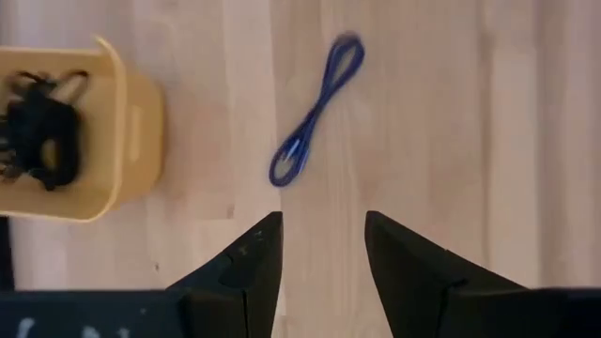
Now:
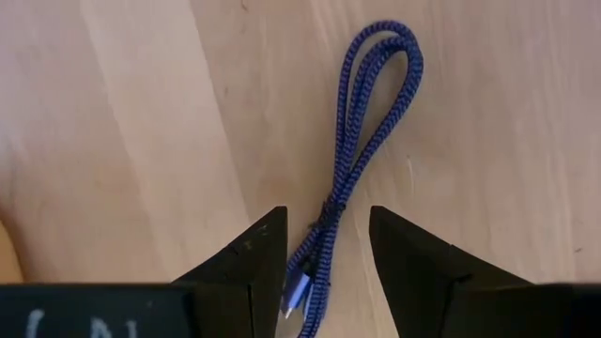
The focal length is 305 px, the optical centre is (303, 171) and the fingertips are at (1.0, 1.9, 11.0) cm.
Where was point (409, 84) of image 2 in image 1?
[357, 61]
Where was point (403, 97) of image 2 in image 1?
[353, 68]
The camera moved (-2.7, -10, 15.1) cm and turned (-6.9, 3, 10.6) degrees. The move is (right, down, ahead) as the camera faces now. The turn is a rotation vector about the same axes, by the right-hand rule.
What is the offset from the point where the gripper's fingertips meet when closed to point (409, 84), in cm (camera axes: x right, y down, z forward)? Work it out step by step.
Match in image 1: (357, 61)
Lens distortion: small
With the camera's turn undone = (357, 61) rotated by (6.9, -3, -10.6) degrees = (318, 11)
Parallax in x = 318 - 409 = -91 px
Pixels from centre = 318 - 303 = 15 px
Depth = (focal length * move right - pixels from centre * move ahead) / parallax = (305 * (-2.7) - 15 * 15.1) / (-91) = (-823.5 - 226.5) / (-91) = -1050 / (-91) = 11.5 cm
Right of the camera = (x - centre x) * depth / focal length = (409 - 303) * 11.5 / 305 = 4.0 cm
Down from the camera = (y - centre y) * depth / focal length = (84 - 171) * 11.5 / 305 = -3.3 cm
Offset = (right, down, depth) - fingertips = (4.0, -3.3, 11.5) - (1.0, 1.9, 11.0) = (3.0, -5.2, 0.5) cm
Between the fingers? no
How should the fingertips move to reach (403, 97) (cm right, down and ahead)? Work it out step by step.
Match in image 1: (353, 68)
Lens distortion: small
With the camera's turn undone = (353, 68) rotated by (6.9, -3, -10.6) degrees = (315, 20)
Parallax in x = 315 - 403 = -88 px
Pixels from centre = 315 - 303 = 12 px
Depth = (focal length * move right - pixels from centre * move ahead) / parallax = (305 * (-2.7) - 12 * 15.1) / (-88) = (-823.5 - 181.2) / (-88) = -1004.7 / (-88) = 11.4 cm
Right of the camera = (x - centre x) * depth / focal length = (403 - 303) * 11.4 / 305 = 3.7 cm
Down from the camera = (y - centre y) * depth / focal length = (97 - 171) * 11.4 / 305 = -2.8 cm
Offset = (right, down, depth) - fingertips = (3.7, -2.8, 11.4) - (1.0, 1.9, 11.0) = (2.7, -4.7, 0.4) cm
Between the fingers? no
